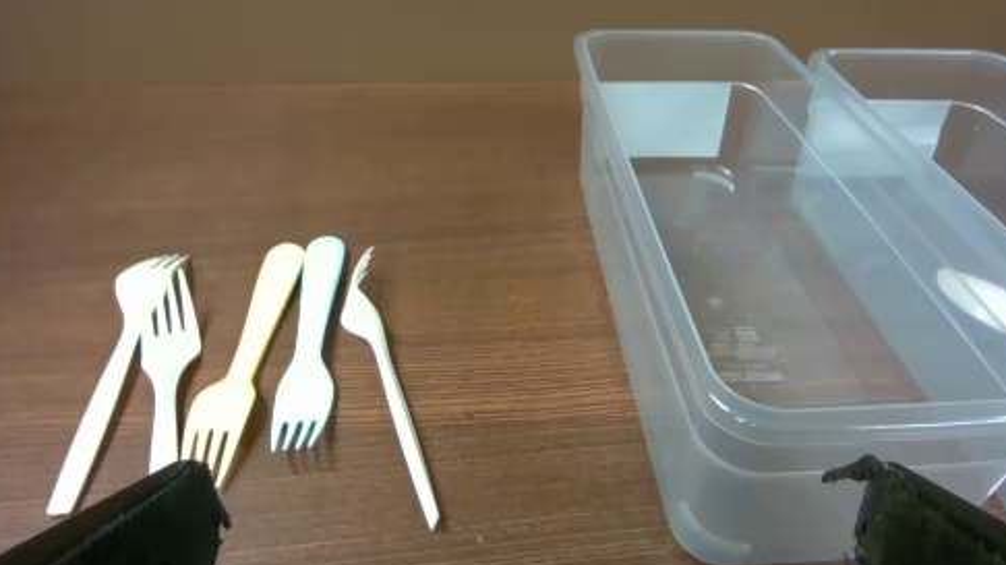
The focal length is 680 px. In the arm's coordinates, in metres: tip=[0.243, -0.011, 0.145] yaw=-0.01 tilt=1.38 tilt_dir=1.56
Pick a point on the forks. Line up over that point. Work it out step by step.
Forks: at (251, 369)
Where the gripper would land: below the image
Error right in the image ≈ -0.133 m
Error up in the image ≈ 0.164 m
Image right, in the arm's axes = (cos(yaw), sin(yaw)) = (cos(-0.01), sin(-0.01)) = (1.000, -0.010)
Image up, in the arm's axes = (-sin(yaw), cos(yaw)) = (0.010, 1.000)
Move = error right × image right + error up × image up = -0.133 × (1.000, -0.010) + 0.164 × (0.010, 1.000) = (-0.131, 0.165) m
Target = tip + move = (0.243, -0.011) + (-0.131, 0.165) = (0.112, 0.154) m
Length of the move = √((-0.131)² + 0.165²) = 0.211 m
Lined up already (within 0.02 m)? 0.211 ≥ 0.02, so no
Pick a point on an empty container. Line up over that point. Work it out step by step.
Empty container: at (812, 296)
Where the gripper would land: below the image
Error right in the image ≈ 0.158 m
Error up in the image ≈ 0.234 m
Image right, in the arm's axes = (cos(yaw), sin(yaw)) = (cos(-0.01), sin(-0.01)) = (1.000, -0.010)
Image up, in the arm's axes = (-sin(yaw), cos(yaw)) = (0.010, 1.000)
Move = error right × image right + error up × image up = 0.158 × (1.000, -0.010) + 0.234 × (0.010, 1.000) = (0.160, 0.232) m
Target = tip + move = (0.243, -0.011) + (0.160, 0.232) = (0.403, 0.221) m
Length of the move = √(0.160² + 0.232²) = 0.282 m
Lined up already (within 0.02 m)? 0.282 ≥ 0.02, so no
